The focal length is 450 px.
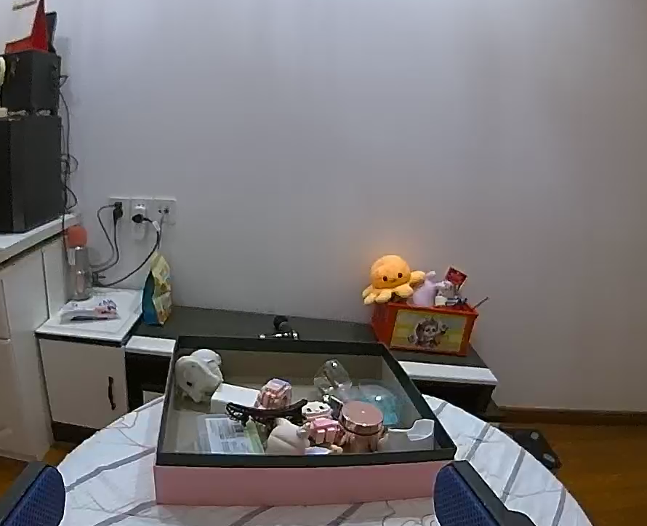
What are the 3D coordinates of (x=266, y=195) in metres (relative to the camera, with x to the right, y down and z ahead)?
(-0.189, -0.232, 1.509)

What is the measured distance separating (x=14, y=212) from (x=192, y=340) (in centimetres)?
97.3

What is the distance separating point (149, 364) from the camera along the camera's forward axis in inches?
48.63

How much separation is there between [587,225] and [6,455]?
2.339 metres

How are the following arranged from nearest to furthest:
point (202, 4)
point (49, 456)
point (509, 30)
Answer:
point (49, 456)
point (202, 4)
point (509, 30)

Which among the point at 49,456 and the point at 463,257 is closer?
the point at 49,456

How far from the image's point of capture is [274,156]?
4.856ft

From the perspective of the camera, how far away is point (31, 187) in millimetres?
1175

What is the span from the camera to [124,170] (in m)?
1.437

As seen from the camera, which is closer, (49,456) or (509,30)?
(49,456)

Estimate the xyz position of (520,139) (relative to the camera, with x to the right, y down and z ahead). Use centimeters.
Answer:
(75.0, -48.0, 153.3)

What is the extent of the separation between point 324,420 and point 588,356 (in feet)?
6.048

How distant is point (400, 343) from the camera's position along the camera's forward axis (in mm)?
1451

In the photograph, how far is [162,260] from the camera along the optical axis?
1.428 meters

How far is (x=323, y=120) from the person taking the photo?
1464mm

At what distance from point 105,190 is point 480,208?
1.348 metres

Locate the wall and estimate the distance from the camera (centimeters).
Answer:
(329,76), 142.8 centimeters

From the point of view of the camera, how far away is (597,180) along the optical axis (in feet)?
5.233
